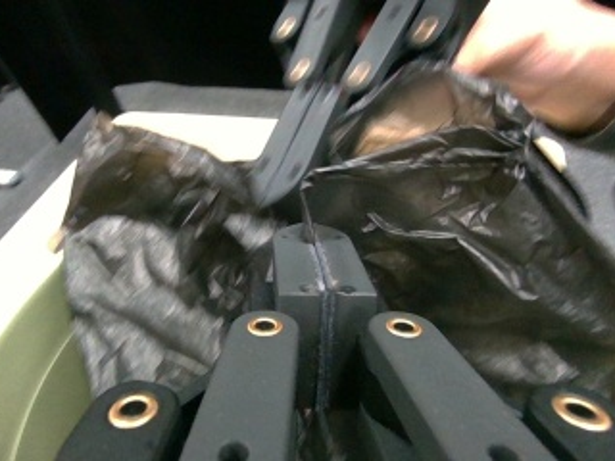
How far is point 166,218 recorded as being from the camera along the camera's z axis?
161 millimetres

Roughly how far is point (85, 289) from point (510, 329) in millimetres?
147

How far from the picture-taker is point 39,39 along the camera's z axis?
4.349 feet

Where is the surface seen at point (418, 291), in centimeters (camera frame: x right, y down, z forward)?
(3.4, 1.9, 13.3)

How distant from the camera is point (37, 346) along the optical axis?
16.4 centimetres

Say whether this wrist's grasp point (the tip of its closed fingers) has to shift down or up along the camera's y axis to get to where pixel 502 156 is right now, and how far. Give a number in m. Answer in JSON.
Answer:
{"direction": "up", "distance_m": 0.027}

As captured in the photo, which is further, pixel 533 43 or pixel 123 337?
pixel 533 43

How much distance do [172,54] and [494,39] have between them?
1.681m

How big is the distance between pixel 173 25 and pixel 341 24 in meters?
1.597

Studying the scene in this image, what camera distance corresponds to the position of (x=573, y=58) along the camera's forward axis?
20.9 cm

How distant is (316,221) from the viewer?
0.127 metres

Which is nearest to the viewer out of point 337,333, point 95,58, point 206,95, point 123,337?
point 337,333

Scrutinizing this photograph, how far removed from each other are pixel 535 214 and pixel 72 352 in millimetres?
185

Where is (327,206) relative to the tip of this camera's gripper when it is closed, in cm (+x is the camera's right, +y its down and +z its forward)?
(0.6, -1.5, 1.1)

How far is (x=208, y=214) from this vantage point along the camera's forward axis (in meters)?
0.154

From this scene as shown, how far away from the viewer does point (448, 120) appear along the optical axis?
0.129 m

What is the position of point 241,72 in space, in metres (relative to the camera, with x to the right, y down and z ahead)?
(-0.264, -0.625, 1.626)

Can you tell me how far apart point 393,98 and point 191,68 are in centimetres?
170.5

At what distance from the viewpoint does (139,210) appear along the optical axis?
16.3 centimetres

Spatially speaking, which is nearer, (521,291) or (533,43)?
(521,291)

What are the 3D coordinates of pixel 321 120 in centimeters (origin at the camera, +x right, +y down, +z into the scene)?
(0.5, -3.8, 14.6)

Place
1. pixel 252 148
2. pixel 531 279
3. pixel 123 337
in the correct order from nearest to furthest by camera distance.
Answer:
pixel 531 279, pixel 123 337, pixel 252 148

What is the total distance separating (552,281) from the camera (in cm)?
11.6

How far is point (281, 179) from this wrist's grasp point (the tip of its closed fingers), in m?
0.040

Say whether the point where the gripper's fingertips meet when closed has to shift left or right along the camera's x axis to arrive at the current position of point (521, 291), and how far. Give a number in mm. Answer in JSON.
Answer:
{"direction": "right", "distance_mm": 58}

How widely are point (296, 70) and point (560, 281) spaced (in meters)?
0.110
